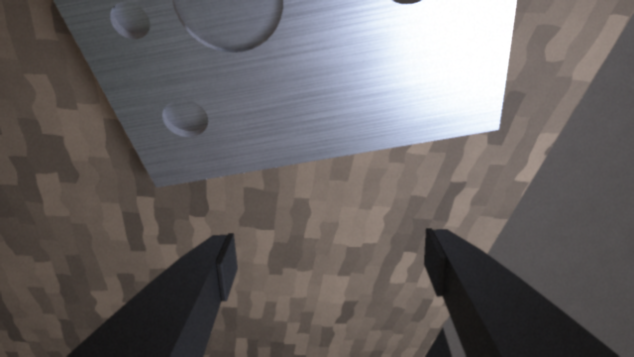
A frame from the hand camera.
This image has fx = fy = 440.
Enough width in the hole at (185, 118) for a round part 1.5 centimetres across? yes
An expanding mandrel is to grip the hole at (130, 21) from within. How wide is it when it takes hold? 1.6 centimetres
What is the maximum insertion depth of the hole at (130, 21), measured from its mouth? 0.6 centimetres
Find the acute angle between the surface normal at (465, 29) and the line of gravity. 0°
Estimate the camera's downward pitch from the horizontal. 49°
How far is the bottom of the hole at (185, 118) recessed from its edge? 0.6 centimetres
